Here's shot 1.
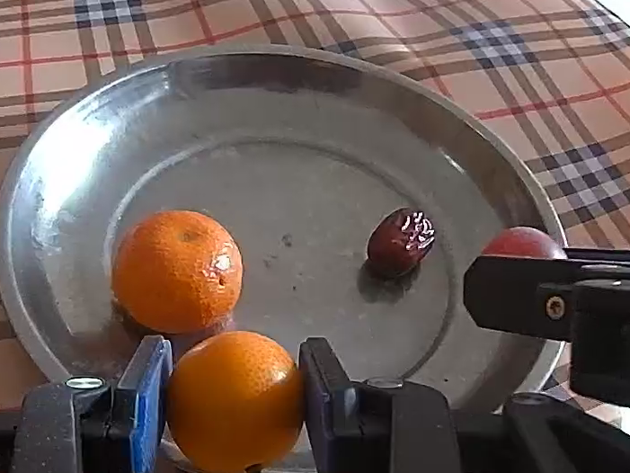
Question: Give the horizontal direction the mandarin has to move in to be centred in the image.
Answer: right

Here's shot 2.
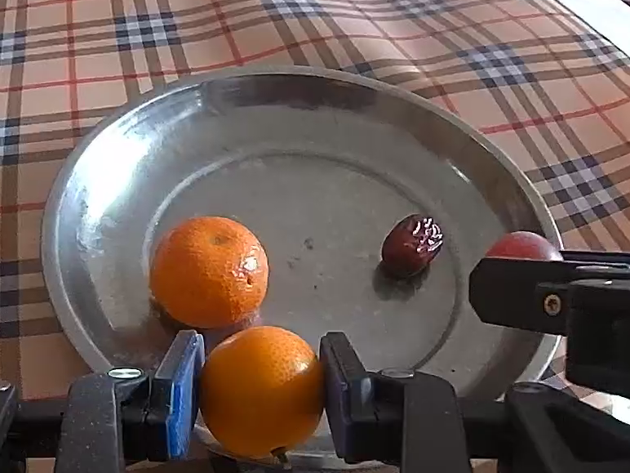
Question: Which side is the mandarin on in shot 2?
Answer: left

